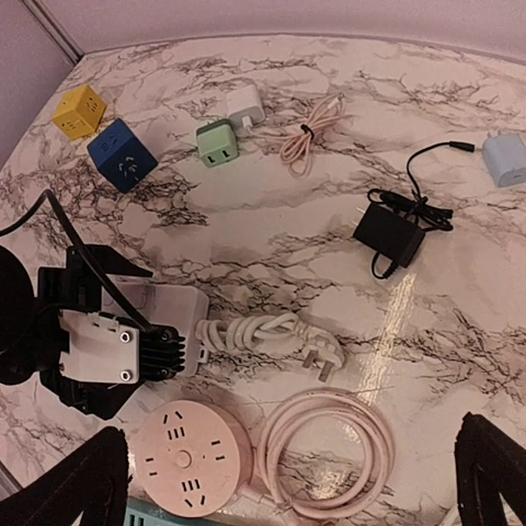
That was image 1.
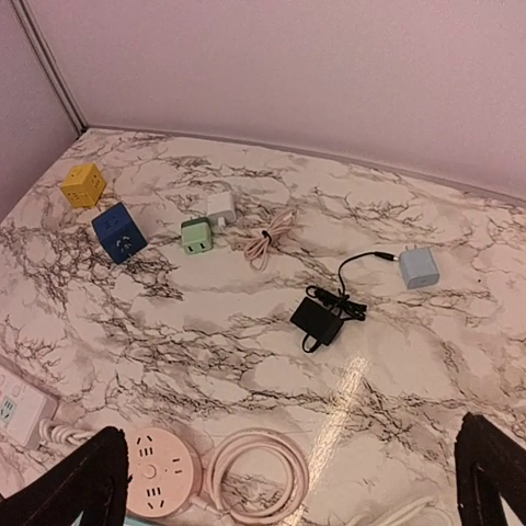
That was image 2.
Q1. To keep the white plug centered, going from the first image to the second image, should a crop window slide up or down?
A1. down

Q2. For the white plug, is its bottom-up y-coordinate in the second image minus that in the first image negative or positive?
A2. negative

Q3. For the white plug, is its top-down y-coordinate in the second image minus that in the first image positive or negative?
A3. positive

